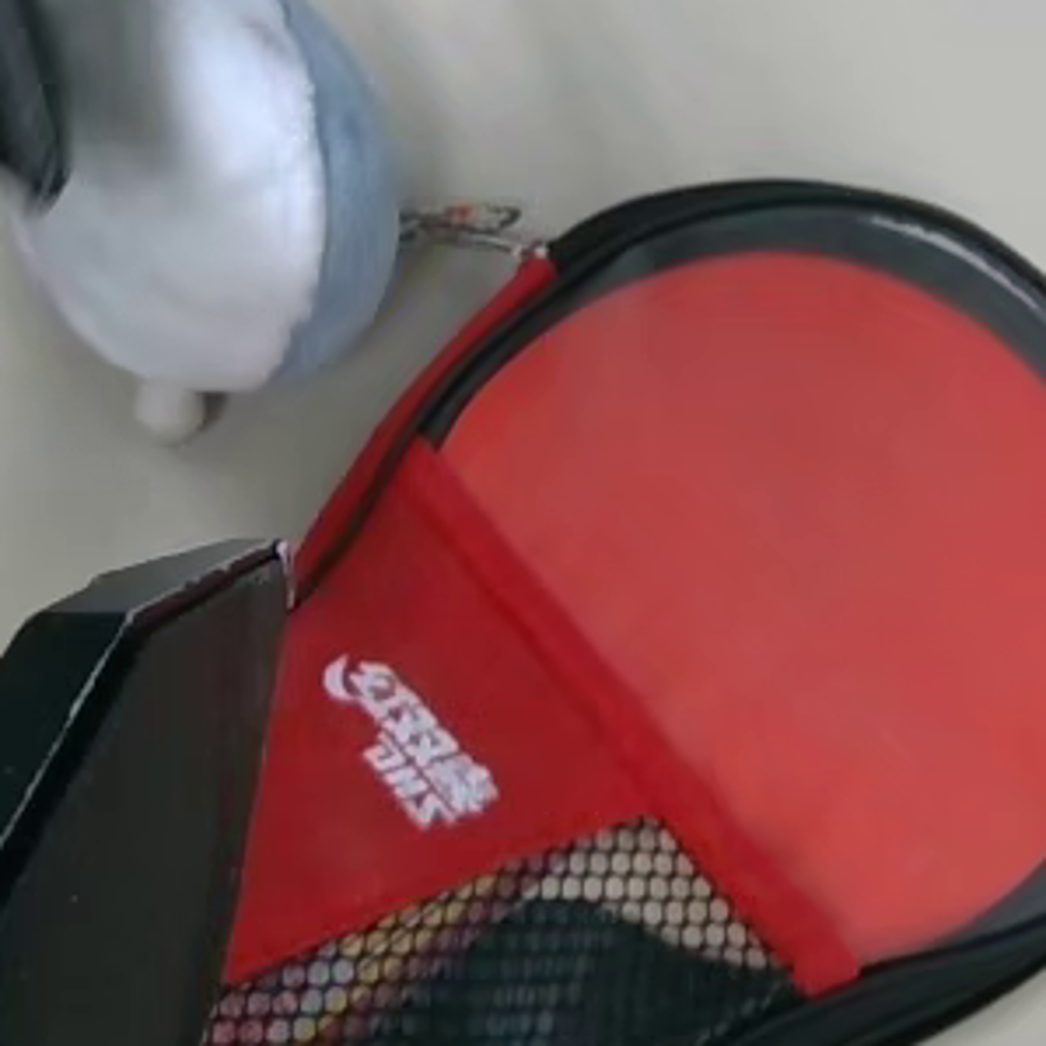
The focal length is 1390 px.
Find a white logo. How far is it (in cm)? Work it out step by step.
Location: (418, 729)
Opposite edges: (331, 665), (470, 818)
Size in pixels = √((470 − 331)² + (818 − 665)²) = 207 px
Actual size ≈ 3.7 cm
Distance from the camera = focal length × actual size ÷ size in pixels = 1390 × 3.7 ÷ 207 = 24.8 cm
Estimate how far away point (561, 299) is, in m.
0.30
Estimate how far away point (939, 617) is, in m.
0.29
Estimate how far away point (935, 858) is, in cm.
27.0
